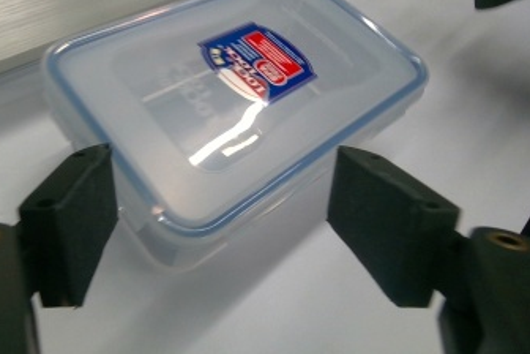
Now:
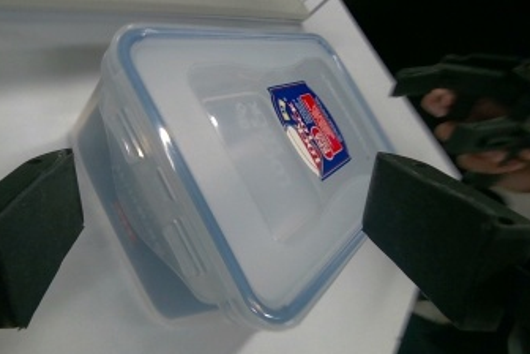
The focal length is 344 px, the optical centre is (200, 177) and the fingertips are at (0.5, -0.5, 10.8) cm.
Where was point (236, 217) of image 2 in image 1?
[152, 157]
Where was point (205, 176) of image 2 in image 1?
[122, 133]
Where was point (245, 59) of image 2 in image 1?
[174, 27]
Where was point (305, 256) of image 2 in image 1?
[237, 178]
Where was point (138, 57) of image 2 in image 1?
[65, 65]
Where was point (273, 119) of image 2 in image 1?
[202, 68]
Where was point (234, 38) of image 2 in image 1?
[164, 15]
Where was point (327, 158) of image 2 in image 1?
[276, 84]
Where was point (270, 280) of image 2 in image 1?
[193, 203]
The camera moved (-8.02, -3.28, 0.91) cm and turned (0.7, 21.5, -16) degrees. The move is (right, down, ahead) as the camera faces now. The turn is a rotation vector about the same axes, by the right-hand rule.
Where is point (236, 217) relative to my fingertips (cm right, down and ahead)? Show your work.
Match in image 1: (152, 157)
Lens distortion: small
Without the rotation = (152, 157) rotated by (-0.7, -21.5, 16) degrees = (16, 125)
Parallax in x = 16 - 236 = -220 px
Pixels from centre = 16 - 200 = -184 px
Depth = (focal length * move right - pixels from centre * move ahead) / parallax = (344 * (-8.02) - (-184) * 0.91) / (-220) = (-2758.88 - (-167.44)) / (-220) = -2591.44 / (-220) = 11.8 cm
Right of the camera = (x - centre x) * depth / focal length = (236 - 200) * 11.8 / 344 = 1.2 cm
Down from the camera = (y - centre y) * depth / focal length = (217 - 177) * 11.8 / 344 = 1.4 cm
From the fingertips = (right, down, depth) - fingertips = (1.2, 1.4, 11.8) - (0.5, -0.5, 10.8) = (0.7, 1.9, 1.0) cm
Would the fingertips close on that exact spot? no
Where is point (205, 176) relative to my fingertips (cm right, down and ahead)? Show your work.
Match in image 1: (122, 133)
Lens distortion: small
Without the rotation = (122, 133) rotated by (-0.7, -21.5, 16) degrees = (-13, 87)
Parallax in x = -13 - 205 = -218 px
Pixels from centre = -13 - 200 = -213 px
Depth = (focal length * move right - pixels from centre * move ahead) / parallax = (344 * (-8.02) - (-213) * 0.91) / (-218) = (-2758.88 - (-193.83)) / (-218) = -2565.05 / (-218) = 11.8 cm
Right of the camera = (x - centre x) * depth / focal length = (205 - 200) * 11.8 / 344 = 0.2 cm
Down from the camera = (y - centre y) * depth / focal length = (176 - 177) * 11.8 / 344 = 0.0 cm
From the fingertips = (right, down, depth) - fingertips = (0.2, 0.0, 11.8) - (0.5, -0.5, 10.8) = (-0.3, 0.5, 1.0) cm
Would the fingertips close on that exact spot? maybe
